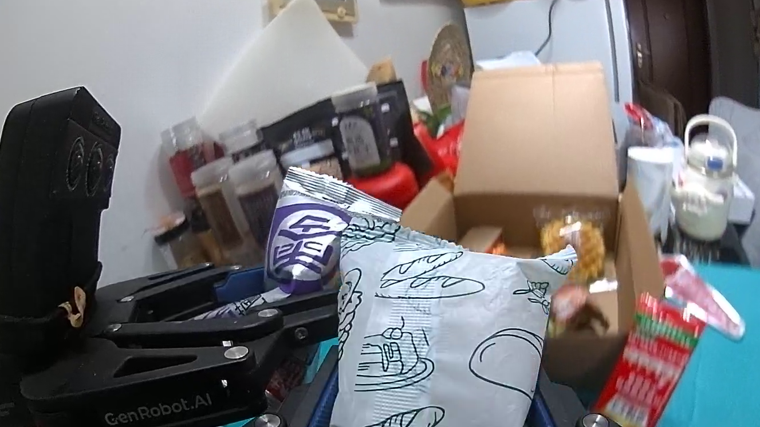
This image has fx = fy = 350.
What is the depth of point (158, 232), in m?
0.359
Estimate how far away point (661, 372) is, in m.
0.209
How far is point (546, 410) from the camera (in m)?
0.080
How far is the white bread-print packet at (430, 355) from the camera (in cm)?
9.1
